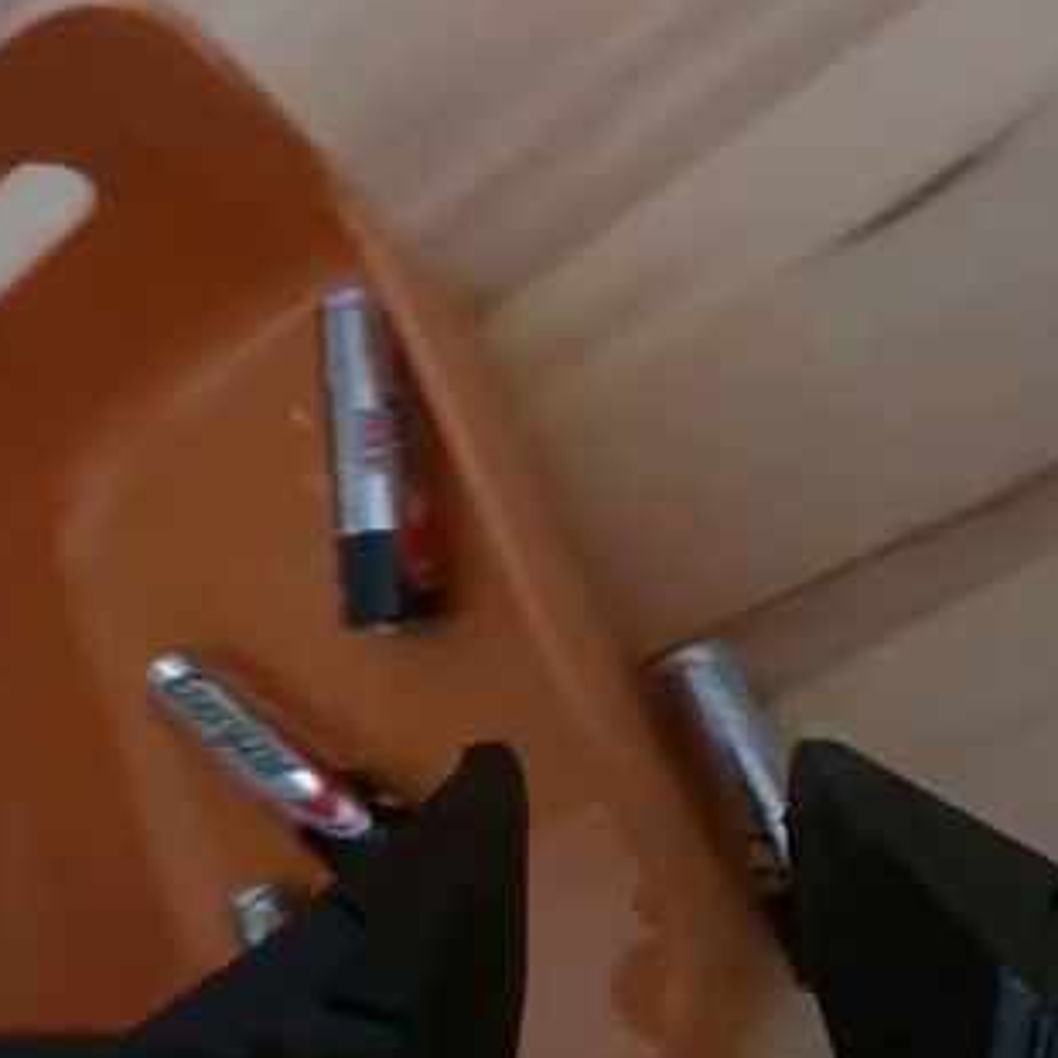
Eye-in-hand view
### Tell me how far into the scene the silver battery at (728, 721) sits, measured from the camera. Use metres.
0.142 m

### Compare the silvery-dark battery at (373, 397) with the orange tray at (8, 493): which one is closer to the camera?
the silvery-dark battery

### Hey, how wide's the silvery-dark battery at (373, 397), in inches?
0.5 in

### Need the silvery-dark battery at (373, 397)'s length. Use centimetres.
5.2 cm

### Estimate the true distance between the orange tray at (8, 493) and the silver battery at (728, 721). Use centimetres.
13.0 cm

